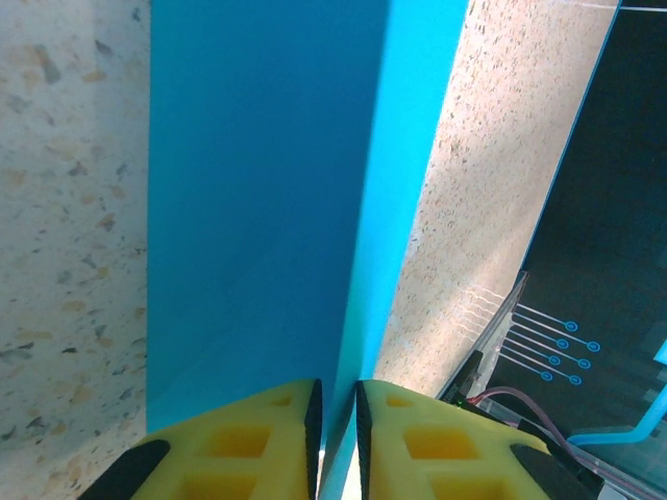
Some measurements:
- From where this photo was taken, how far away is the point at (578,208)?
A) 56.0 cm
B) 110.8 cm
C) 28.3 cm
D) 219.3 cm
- A)
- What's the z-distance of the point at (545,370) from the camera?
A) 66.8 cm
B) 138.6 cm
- A)
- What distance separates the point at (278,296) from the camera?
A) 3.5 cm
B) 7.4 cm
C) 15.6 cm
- B)
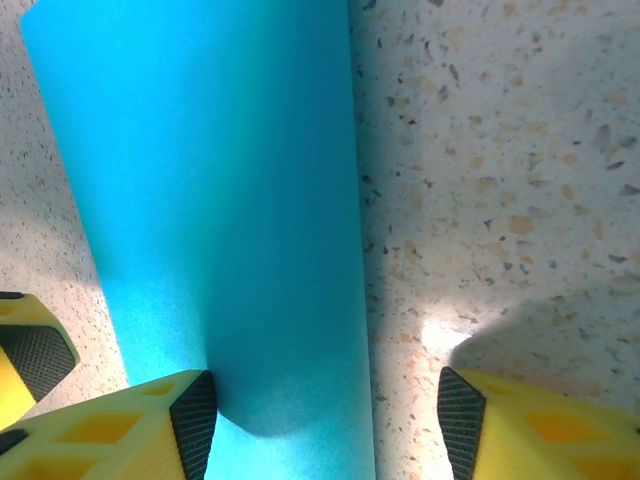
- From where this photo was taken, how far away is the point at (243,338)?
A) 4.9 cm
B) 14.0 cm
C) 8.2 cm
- C)
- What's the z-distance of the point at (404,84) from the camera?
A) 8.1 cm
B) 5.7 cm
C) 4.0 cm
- A)
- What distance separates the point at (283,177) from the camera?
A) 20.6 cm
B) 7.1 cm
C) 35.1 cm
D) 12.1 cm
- B)
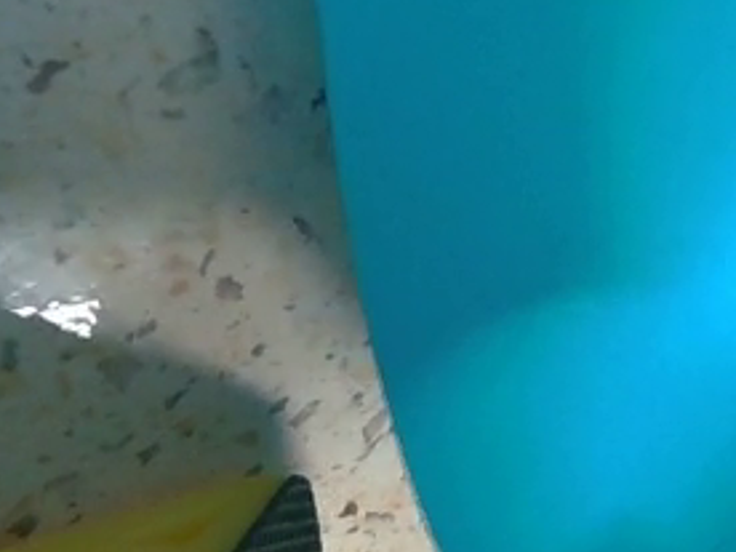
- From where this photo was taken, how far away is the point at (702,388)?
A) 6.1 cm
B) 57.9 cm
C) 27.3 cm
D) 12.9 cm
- D)
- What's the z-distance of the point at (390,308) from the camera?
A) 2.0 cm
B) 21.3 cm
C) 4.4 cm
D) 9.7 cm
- D)
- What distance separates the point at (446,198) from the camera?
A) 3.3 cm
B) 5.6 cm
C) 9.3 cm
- C)
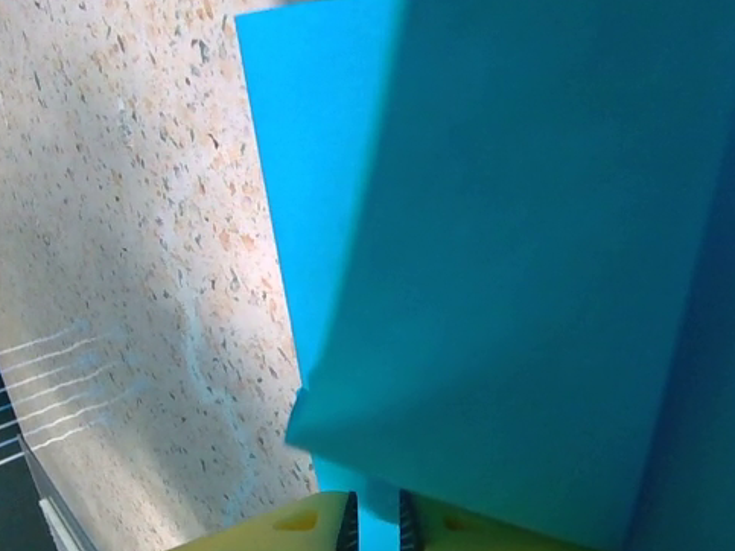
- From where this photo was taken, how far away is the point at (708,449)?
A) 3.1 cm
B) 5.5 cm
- B)
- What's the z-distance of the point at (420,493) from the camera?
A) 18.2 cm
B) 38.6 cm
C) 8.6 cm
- C)
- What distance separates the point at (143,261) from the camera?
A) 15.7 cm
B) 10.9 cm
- A)
